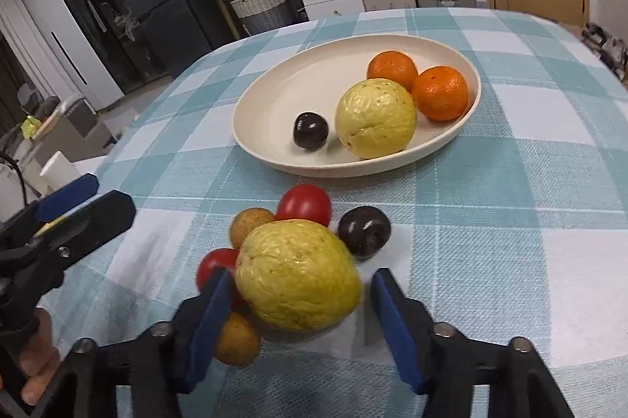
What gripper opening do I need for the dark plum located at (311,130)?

Approx. 24 mm.

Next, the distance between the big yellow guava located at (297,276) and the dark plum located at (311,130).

Approx. 116 mm.

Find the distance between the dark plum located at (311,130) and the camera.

Approx. 184 mm.

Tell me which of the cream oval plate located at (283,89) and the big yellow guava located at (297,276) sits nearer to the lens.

The big yellow guava.

